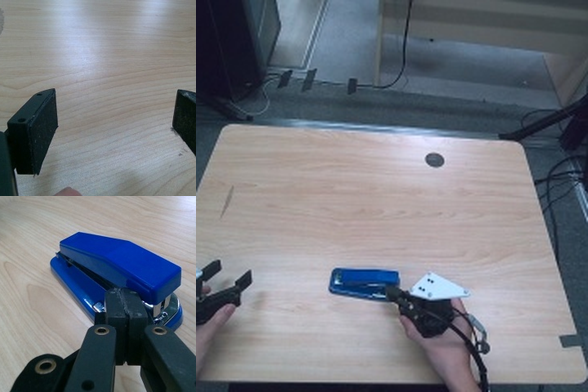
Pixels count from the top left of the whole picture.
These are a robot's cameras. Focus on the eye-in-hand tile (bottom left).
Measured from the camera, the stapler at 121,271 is 9.2 centimeters away.
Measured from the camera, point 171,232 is 20.9 centimeters away.
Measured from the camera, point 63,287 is 17.5 centimeters away.
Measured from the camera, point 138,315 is 7.5 centimeters away.
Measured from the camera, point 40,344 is 13.9 centimeters away.
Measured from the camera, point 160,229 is 21.5 centimeters away.
